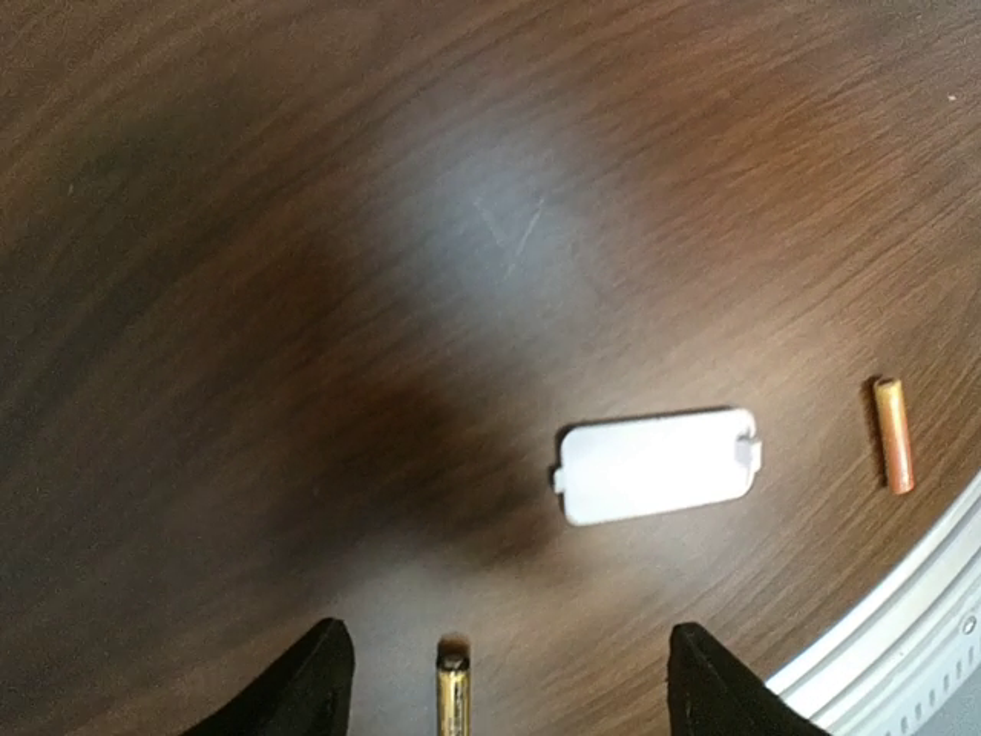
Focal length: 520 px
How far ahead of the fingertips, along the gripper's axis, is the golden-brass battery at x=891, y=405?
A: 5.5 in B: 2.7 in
B: 2.7 in
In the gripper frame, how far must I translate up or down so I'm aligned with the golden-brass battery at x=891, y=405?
Up by 0.7 in
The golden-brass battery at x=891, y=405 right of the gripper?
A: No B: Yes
B: Yes
